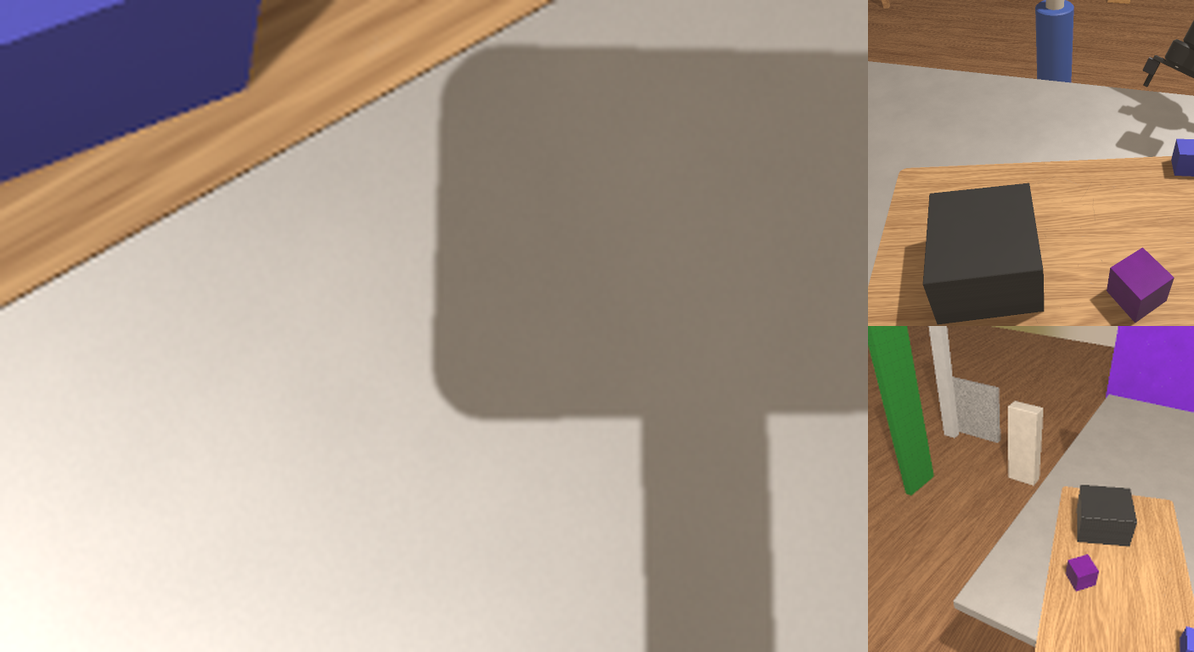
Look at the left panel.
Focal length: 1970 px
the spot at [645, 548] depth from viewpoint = 22.9 cm.
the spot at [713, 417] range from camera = 23.4 cm.
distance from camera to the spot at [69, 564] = 21.9 cm.
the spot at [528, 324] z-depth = 23.3 cm.
